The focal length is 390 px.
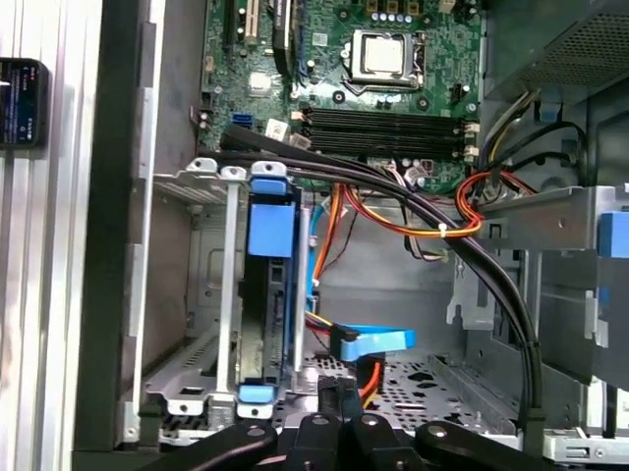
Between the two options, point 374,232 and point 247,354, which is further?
point 374,232

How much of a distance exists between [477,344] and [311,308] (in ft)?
0.517

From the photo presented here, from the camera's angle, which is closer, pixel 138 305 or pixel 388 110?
pixel 138 305

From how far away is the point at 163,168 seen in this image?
0.267m

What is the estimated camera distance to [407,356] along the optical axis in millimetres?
351

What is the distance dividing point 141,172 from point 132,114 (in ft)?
0.088

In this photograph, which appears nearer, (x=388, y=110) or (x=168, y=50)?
(x=168, y=50)

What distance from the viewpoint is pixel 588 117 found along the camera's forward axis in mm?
353

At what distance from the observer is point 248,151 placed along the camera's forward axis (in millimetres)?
278

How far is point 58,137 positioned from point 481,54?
0.392 metres

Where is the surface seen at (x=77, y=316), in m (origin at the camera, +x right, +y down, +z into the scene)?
(-0.215, 0.069, 0.349)

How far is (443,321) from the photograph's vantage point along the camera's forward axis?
355 millimetres

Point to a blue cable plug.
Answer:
(369, 341)

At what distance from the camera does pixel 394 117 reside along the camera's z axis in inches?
13.21

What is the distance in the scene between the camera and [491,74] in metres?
0.341

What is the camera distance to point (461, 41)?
344 millimetres

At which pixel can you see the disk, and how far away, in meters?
[270, 236], 0.196 meters

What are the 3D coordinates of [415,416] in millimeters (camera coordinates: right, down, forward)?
(59, 105, 229)

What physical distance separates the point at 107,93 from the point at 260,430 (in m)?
0.163
